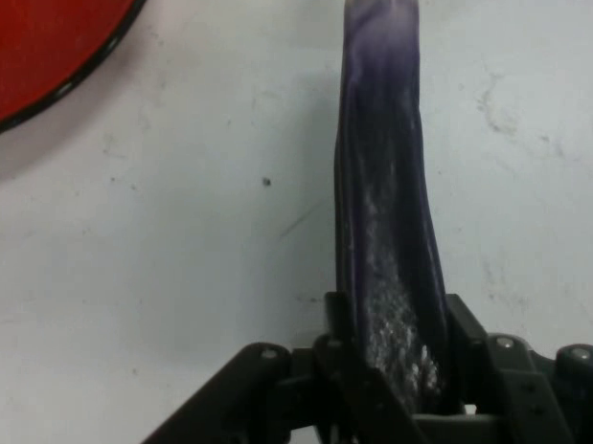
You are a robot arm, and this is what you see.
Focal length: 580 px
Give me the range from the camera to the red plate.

0.289 m.

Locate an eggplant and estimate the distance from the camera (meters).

(383,201), 0.182 m

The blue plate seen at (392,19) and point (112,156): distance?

Not in this picture.

